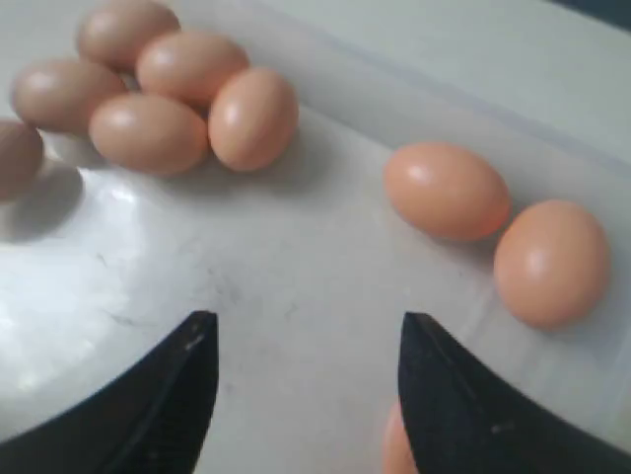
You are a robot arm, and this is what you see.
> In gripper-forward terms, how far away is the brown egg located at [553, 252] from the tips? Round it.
~7 cm
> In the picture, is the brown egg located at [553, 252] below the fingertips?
no
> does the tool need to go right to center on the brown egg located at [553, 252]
yes
